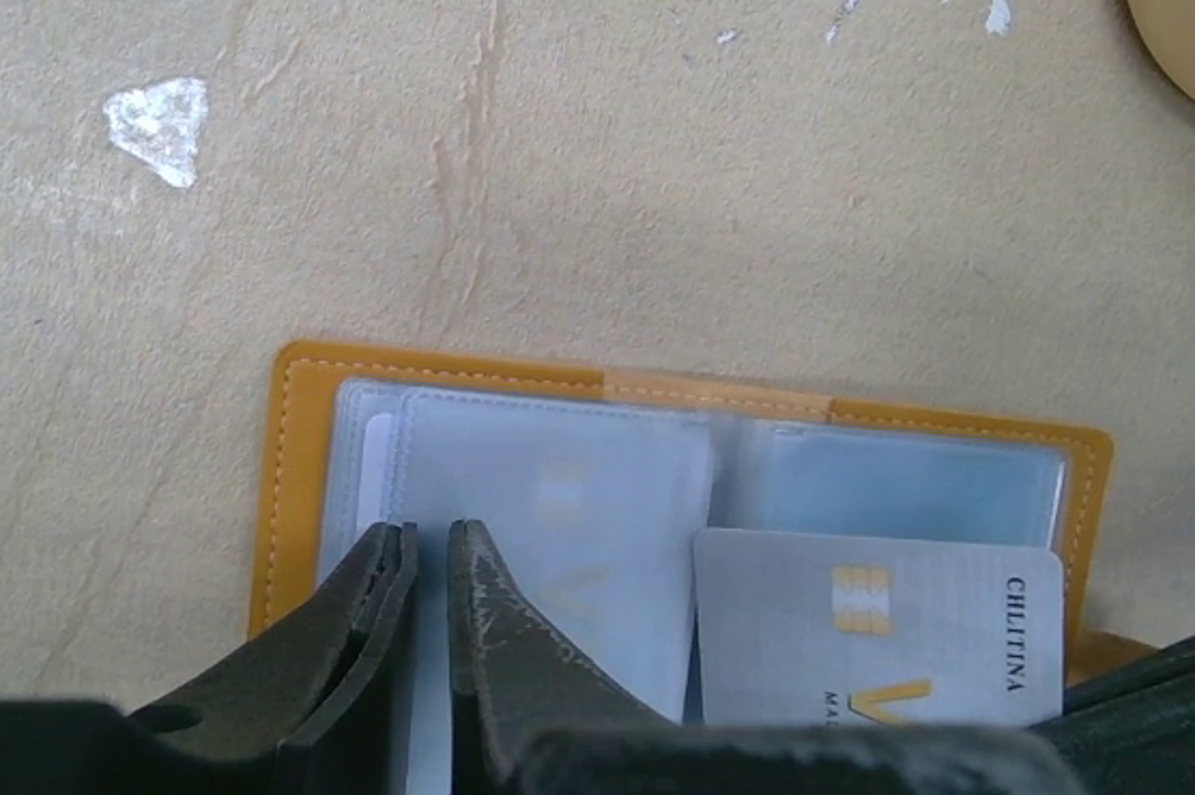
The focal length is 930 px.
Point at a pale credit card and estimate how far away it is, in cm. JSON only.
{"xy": [862, 630], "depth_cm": 14.2}
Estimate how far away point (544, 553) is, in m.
0.155
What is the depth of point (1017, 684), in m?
0.133
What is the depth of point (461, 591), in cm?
10.9
